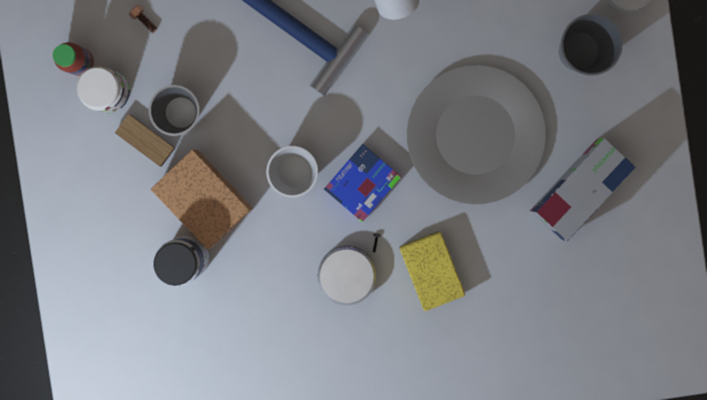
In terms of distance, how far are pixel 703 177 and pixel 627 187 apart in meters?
0.730

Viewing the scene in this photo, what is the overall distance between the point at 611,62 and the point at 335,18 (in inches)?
15.92

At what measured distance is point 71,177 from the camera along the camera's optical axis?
214.4 cm

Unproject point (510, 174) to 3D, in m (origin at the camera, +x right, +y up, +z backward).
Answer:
(0.229, 0.037, -2.133)

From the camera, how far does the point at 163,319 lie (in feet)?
7.050

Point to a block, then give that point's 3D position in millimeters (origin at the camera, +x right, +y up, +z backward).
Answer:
(144, 140), at (-302, 86, -2121)

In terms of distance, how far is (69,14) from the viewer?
213.9cm

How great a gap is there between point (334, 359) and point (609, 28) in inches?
24.40

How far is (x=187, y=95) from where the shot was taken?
2.100m

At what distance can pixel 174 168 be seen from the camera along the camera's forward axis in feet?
6.759

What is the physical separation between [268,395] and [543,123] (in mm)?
565

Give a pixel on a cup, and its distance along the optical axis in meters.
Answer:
(292, 172), 2.140 meters

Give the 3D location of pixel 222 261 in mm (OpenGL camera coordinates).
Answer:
(-192, -90, -2147)

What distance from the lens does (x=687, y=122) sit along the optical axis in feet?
9.247

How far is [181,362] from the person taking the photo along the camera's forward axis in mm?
2150

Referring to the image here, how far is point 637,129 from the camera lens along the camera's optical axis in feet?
7.029
